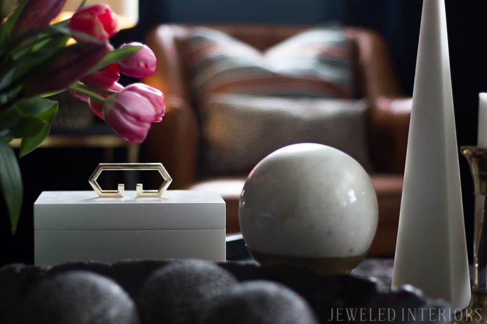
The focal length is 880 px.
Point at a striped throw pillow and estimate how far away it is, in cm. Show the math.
Location: (274, 65)
Edges: (192, 64), (352, 66)
Size in pixels = sqrt((352 - 192)**2 + (66 - 64)**2) = 160 px
True size ~ 48.6 cm
Distance from the camera = focal length * true size / size in pixels = 880 * 48.6 / 160 = 267.3 cm
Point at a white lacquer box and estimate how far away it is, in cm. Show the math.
Location: (127, 227)
Edges: (34, 228), (224, 225)
Size in pixels = sqrt((224 - 34)**2 + (228 - 225)**2) = 190 px
True size ~ 25.1 cm
Distance from the camera = focal length * true size / size in pixels = 880 * 25.1 / 190 = 116.3 cm
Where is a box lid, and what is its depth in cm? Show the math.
Location: (129, 210)
Edges: (34, 212), (224, 210)
Size in pixels = sqrt((224 - 34)**2 + (212 - 210)**2) = 190 px
True size ~ 25.1 cm
Distance from the camera = focal length * true size / size in pixels = 880 * 25.1 / 190 = 116.3 cm
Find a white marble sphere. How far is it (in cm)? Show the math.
Location: (308, 205)
Edges: (240, 200), (376, 208)
Size in pixels = sqrt((376 - 240)**2 + (208 - 200)**2) = 136 px
True size ~ 17.3 cm
Distance from the camera = focal length * true size / size in pixels = 880 * 17.3 / 136 = 111.9 cm
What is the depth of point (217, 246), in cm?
117.5
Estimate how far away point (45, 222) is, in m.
1.150
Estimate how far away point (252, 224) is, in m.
1.128
